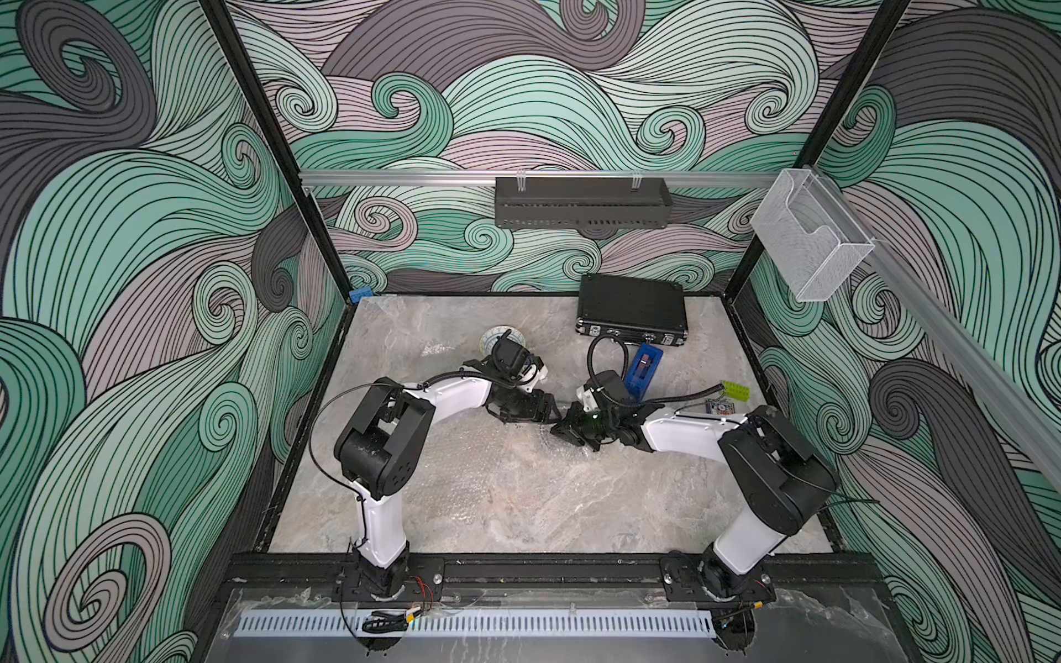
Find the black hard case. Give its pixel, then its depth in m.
(604, 302), 1.162 m
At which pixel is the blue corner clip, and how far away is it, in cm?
(355, 296), 124.4 cm
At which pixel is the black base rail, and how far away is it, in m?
(858, 569), 0.768 m
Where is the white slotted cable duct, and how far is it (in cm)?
(247, 623), 70.8 cm
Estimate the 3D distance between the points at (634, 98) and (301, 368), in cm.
101.2
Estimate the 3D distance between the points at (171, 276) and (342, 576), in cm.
60.0
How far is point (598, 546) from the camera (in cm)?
79.0
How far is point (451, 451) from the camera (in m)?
0.915
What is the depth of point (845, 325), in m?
0.848
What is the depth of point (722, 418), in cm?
53.7
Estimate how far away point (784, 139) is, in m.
0.917
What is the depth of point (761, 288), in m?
1.131
